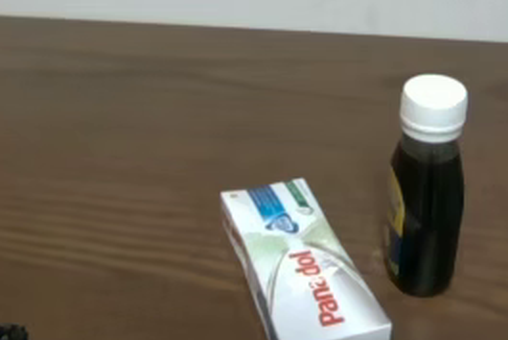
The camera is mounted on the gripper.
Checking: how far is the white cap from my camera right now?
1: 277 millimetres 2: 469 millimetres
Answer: 1
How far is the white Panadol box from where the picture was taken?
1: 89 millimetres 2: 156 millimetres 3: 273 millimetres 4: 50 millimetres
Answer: 3
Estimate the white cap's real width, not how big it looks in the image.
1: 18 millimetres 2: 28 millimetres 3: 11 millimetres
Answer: 2
